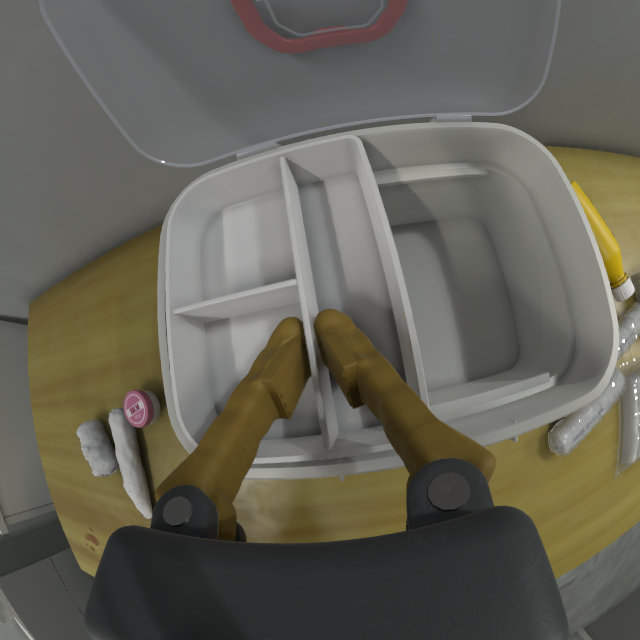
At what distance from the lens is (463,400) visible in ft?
0.455

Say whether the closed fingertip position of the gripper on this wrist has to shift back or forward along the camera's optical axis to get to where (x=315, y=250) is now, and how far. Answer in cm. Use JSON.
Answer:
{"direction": "forward", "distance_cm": 2.0}

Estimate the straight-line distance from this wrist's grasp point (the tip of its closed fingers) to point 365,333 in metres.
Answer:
0.027

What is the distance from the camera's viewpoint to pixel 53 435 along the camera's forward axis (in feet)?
0.910

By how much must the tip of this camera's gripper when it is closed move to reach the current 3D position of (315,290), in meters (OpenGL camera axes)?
(0.000, 0.025, -0.017)

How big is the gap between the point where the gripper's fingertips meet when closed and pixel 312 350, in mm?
20

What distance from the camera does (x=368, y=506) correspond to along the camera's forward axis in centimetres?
20.5

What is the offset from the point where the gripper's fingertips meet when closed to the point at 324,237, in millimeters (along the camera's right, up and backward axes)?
(5, 56, -21)

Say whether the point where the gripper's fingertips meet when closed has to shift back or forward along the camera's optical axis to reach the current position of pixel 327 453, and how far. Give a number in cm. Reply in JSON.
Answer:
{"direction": "back", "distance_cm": 2.9}

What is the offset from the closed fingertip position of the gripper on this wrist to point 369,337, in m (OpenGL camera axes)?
(0.027, 0.000, -0.008)

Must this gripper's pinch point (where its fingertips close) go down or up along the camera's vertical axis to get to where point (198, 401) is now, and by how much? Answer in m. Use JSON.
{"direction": "down", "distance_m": 0.035}

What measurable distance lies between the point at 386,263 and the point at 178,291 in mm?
109

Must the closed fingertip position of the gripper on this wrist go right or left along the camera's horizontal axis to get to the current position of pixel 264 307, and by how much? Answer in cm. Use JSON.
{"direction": "left", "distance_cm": 2.8}

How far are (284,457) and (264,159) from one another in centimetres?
14.8

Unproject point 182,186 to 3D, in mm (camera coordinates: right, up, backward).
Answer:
(-138, 134, -238)

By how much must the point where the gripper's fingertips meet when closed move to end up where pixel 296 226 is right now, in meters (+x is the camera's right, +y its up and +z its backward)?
(-0.009, 0.054, 0.005)

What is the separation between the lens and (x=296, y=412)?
144mm

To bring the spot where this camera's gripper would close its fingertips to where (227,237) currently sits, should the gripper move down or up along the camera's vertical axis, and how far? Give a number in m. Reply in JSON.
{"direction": "up", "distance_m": 0.061}

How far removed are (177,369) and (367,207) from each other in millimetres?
135

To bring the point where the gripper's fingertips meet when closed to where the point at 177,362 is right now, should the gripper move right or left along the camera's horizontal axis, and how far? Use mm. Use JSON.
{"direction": "left", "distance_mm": 69}
